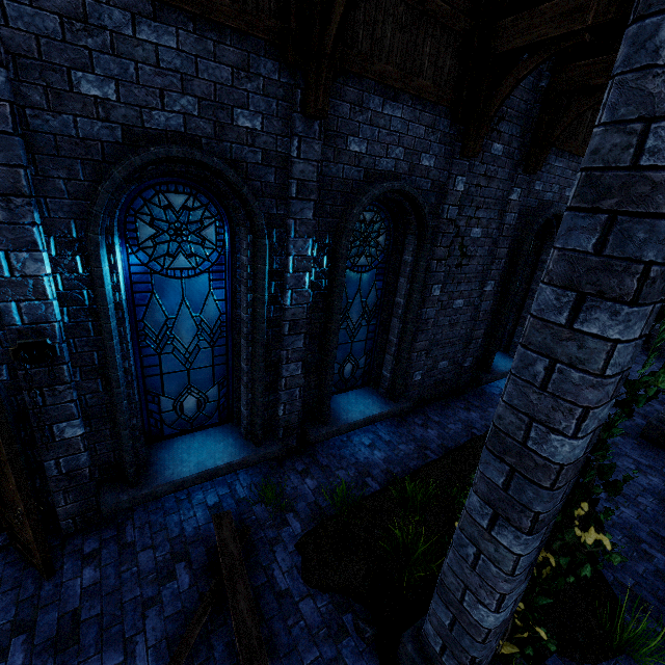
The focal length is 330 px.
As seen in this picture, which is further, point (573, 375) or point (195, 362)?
point (195, 362)

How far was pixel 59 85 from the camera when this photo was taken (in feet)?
9.57

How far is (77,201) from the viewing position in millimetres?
3256

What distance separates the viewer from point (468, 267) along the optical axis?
7.00m

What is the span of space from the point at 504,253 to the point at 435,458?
4.70 metres

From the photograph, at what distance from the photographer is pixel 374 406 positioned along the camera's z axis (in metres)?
6.69

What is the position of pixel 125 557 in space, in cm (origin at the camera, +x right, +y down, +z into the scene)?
(-259, 281, 415)

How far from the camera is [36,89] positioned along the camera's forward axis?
2.85m

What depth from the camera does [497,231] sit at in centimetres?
709

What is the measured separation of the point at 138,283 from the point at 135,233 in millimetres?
604

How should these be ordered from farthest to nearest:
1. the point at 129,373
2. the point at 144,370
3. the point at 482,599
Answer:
the point at 144,370 > the point at 129,373 > the point at 482,599

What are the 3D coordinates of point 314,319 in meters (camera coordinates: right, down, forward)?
(-0.29, -0.21, 5.33)

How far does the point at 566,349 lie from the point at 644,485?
6.97 meters

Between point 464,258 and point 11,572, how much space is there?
27.3ft

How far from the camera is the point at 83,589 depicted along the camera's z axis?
379cm

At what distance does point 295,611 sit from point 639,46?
533 centimetres

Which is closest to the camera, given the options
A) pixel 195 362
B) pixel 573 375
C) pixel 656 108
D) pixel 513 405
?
pixel 656 108

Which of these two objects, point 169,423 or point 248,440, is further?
point 248,440

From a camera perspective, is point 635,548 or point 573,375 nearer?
point 573,375

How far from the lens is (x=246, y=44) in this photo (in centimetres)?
354

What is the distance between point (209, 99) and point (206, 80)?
161 millimetres

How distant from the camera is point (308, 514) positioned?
4.97m

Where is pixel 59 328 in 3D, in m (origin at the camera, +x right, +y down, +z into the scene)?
(-2.87, -0.04, 3.50)
